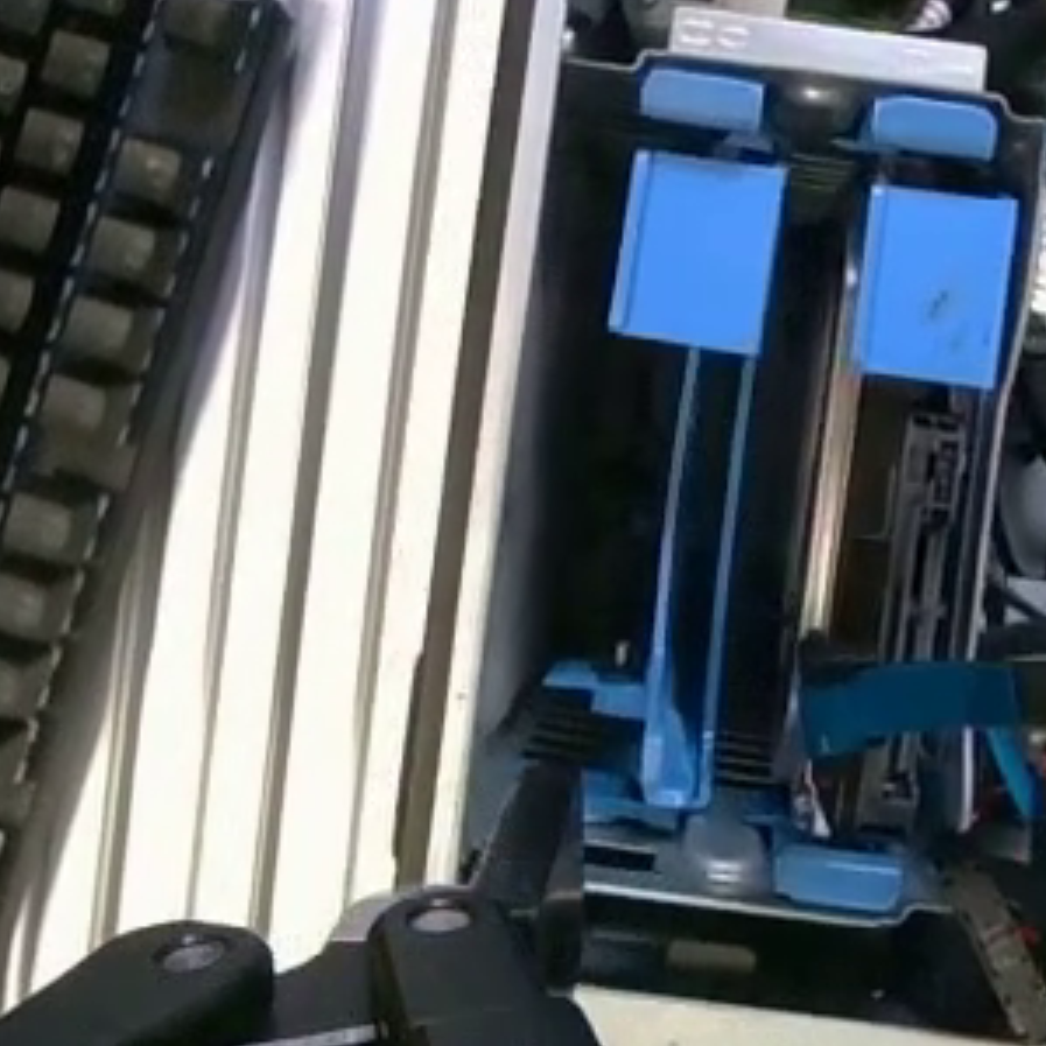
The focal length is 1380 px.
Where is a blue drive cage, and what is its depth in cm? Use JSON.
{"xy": [802, 246], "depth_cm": 21.7}
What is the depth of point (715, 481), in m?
0.229
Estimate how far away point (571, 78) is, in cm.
19.5
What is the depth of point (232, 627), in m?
0.357
